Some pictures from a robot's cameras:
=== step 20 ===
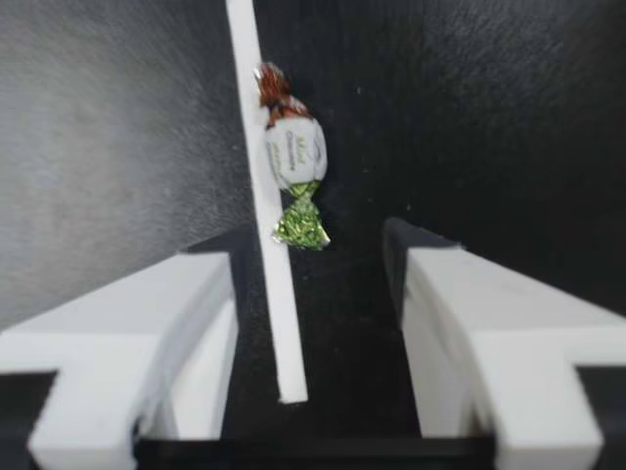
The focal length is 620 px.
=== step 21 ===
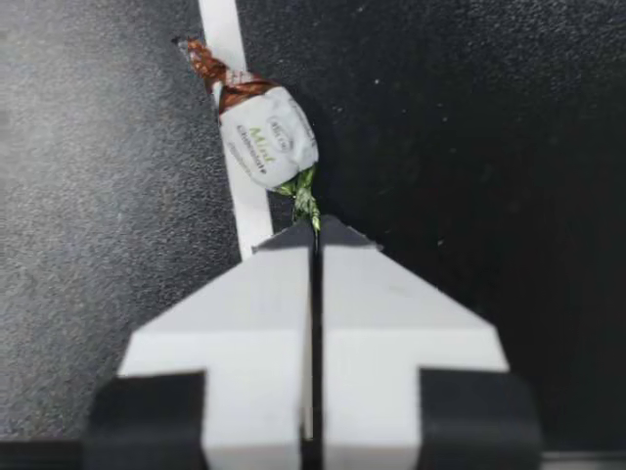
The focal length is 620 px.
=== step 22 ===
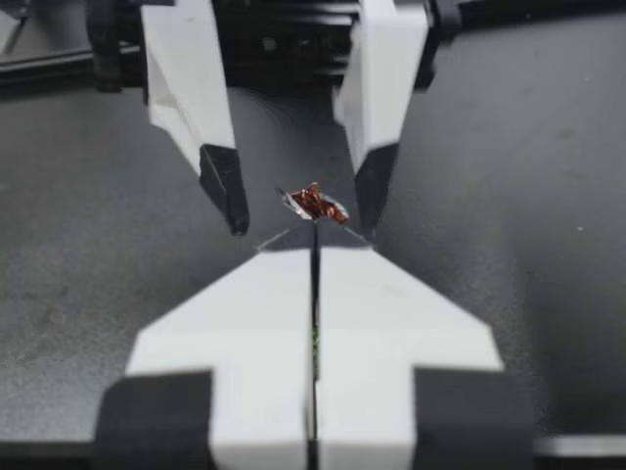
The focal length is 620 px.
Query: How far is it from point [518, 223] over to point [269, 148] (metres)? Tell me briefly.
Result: The distance separating point [518, 223] and point [269, 148] is roughly 0.211 m.
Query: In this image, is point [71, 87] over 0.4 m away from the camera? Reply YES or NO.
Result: YES.
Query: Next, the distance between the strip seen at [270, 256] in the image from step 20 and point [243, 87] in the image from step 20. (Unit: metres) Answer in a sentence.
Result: The real-world distance between the strip seen at [270, 256] in the image from step 20 and point [243, 87] in the image from step 20 is approximately 0.062 m.
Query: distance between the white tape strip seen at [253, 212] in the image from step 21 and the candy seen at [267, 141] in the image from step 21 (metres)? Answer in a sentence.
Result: The candy seen at [267, 141] in the image from step 21 lies at a distance from the white tape strip seen at [253, 212] in the image from step 21 of about 0.030 m.
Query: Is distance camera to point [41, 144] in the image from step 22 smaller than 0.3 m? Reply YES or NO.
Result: NO.
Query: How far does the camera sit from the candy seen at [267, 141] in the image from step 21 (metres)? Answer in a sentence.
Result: The camera is separated from the candy seen at [267, 141] in the image from step 21 by 0.137 m.
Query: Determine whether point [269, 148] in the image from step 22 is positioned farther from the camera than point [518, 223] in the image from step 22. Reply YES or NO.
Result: YES.
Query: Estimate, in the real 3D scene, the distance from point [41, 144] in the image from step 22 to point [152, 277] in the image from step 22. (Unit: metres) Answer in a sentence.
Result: Taking depth into account, point [41, 144] in the image from step 22 and point [152, 277] in the image from step 22 are 0.208 m apart.
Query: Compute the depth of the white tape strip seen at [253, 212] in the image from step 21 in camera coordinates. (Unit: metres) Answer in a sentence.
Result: Relative to the camera, the white tape strip seen at [253, 212] in the image from step 21 sits at a depth of 0.163 m.
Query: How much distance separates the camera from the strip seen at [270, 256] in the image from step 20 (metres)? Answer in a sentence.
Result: The scene depth at the strip seen at [270, 256] in the image from step 20 is 0.223 m.
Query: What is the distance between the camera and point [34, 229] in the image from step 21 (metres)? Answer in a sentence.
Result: In camera coordinates, point [34, 229] in the image from step 21 has a depth of 0.169 m.
